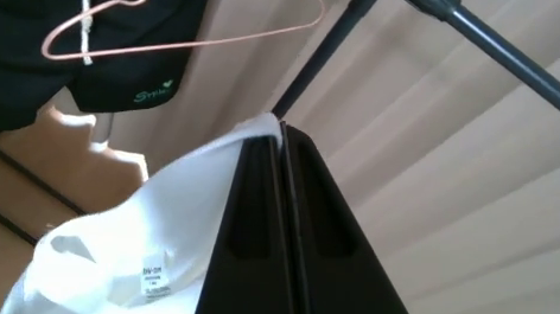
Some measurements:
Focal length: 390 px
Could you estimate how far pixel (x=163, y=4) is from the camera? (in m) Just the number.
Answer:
0.611
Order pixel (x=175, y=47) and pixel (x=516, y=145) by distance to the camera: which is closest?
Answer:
pixel (x=175, y=47)
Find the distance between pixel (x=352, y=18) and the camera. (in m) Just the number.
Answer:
0.417
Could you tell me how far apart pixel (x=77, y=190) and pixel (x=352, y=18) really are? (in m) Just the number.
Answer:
1.225
